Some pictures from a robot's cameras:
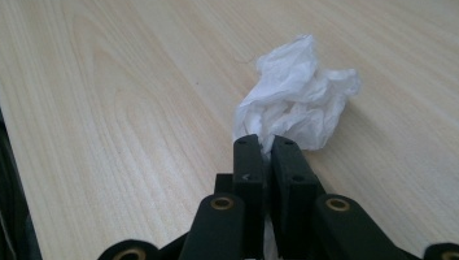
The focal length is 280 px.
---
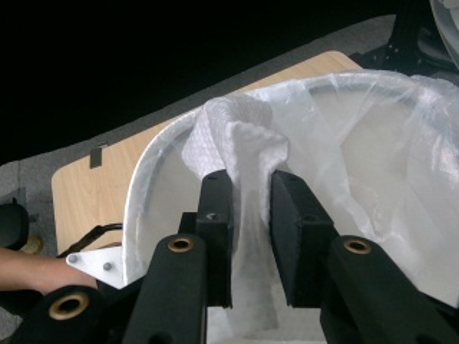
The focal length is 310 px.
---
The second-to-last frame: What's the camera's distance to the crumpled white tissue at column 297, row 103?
0.112 m
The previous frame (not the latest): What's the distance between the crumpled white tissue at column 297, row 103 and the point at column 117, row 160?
0.095 m
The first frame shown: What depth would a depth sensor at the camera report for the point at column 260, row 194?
0.075 m
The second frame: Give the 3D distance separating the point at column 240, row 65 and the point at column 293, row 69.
0.798 m
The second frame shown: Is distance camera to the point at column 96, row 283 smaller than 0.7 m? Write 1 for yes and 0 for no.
1
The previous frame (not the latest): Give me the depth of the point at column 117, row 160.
0.146 m
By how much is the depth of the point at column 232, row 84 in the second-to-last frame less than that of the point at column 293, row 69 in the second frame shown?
0.462 m
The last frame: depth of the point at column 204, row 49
1.224 m
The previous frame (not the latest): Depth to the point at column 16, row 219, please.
0.246 m
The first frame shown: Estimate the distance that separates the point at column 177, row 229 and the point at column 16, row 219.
0.206 m
